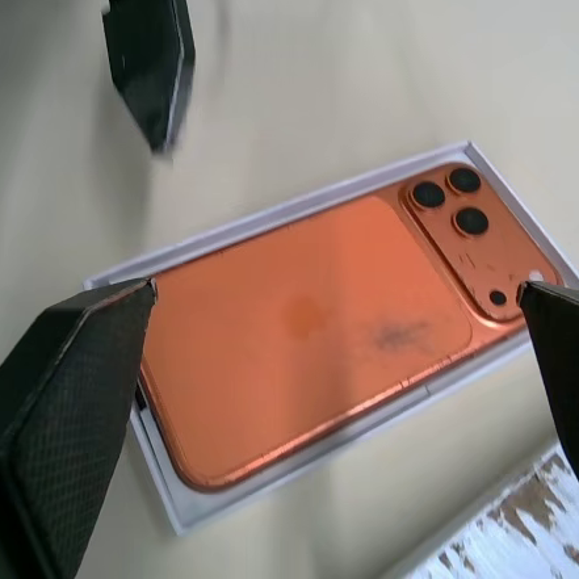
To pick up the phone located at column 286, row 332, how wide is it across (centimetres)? That'd be about 8.3 centimetres.
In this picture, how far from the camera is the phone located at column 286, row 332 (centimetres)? Its depth is about 19.7 centimetres.
